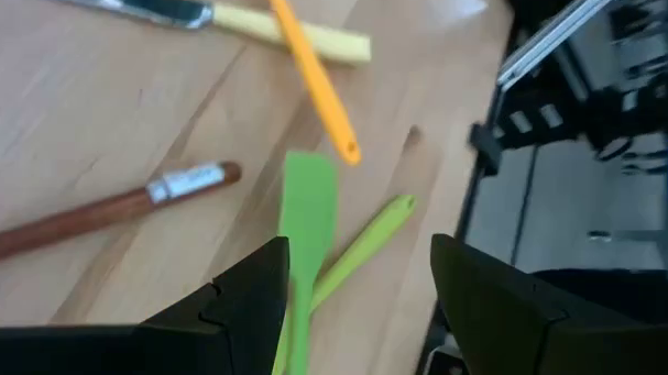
Input: please estimate depth for the brown spoon at [91, 217]
Use cm. No need to be exact.
Output: roughly 14 centimeters
Input: how much to nudge the hand left or right for the brown spoon at [91, 217]
Use cm. No need to be exact.
Output: left 10 centimeters
